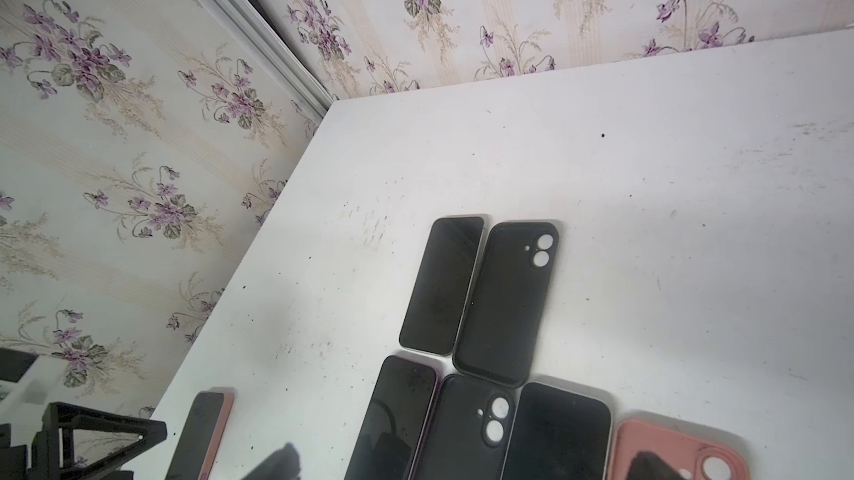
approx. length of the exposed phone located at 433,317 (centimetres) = 14.6
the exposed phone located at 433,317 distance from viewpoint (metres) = 0.361
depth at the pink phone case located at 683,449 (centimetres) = 22.8
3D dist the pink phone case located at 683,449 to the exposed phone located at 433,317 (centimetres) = 22.9
